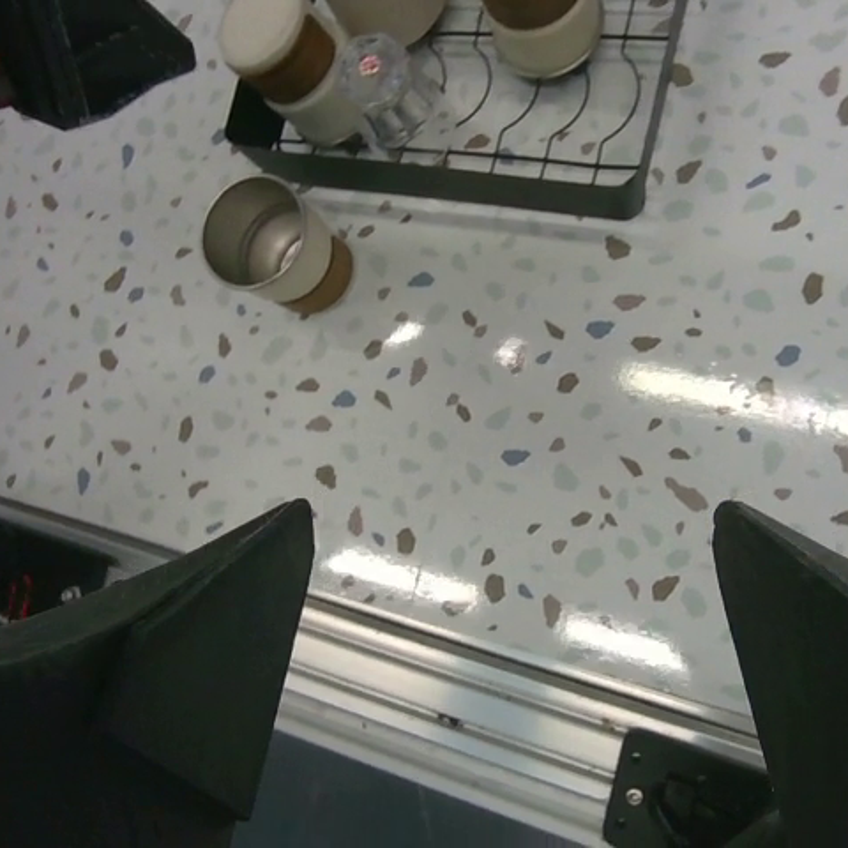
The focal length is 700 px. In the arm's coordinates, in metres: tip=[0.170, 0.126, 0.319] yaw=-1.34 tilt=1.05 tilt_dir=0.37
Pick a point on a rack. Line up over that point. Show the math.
Rack: at (560, 145)
Going straight down, the gripper lands at: (635, 535)
Error right in the picture: about -0.041 m
Error up in the picture: about 0.270 m
Picture right, in the arm's axes = (cos(yaw), sin(yaw)) = (cos(-1.34), sin(-1.34)) = (0.229, -0.973)
Picture up, in the arm's axes = (-sin(yaw), cos(yaw)) = (0.973, 0.229)
Move = error right * picture right + error up * picture up = -0.041 * (0.229, -0.973) + 0.270 * (0.973, 0.229) = (0.253, 0.102) m
New position = tip + move = (0.170, 0.126) + (0.253, 0.102) = (0.423, 0.228) m
Length of the move = sqrt(0.253^2 + 0.102^2) = 0.273 m
Lined up before the move (within 0.02 m)? 0.273 >= 0.02, so no
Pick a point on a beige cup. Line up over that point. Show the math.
Beige cup: at (548, 52)
Going straight down, the gripper lands at: (635, 535)
Error right in the picture: about -0.040 m
Error up in the picture: about 0.305 m
Picture right, in the arm's axes = (cos(yaw), sin(yaw)) = (cos(-1.34), sin(-1.34)) = (0.229, -0.973)
Picture up, in the arm's axes = (-sin(yaw), cos(yaw)) = (0.973, 0.229)
Move = error right * picture right + error up * picture up = -0.040 * (0.229, -0.973) + 0.305 * (0.973, 0.229) = (0.288, 0.109) m
New position = tip + move = (0.170, 0.126) + (0.288, 0.109) = (0.458, 0.235) m
Length of the move = sqrt(0.288^2 + 0.109^2) = 0.308 m
Lined up before the move (within 0.02 m)? 0.308 >= 0.02, so no
